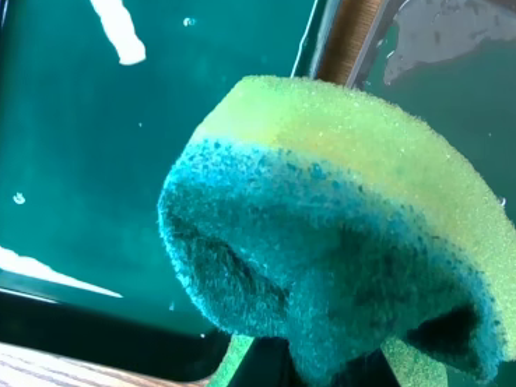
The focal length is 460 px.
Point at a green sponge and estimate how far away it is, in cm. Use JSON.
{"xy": [347, 247], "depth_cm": 7.2}
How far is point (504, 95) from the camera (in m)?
0.288
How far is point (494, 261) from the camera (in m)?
0.074
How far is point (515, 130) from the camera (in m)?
0.294
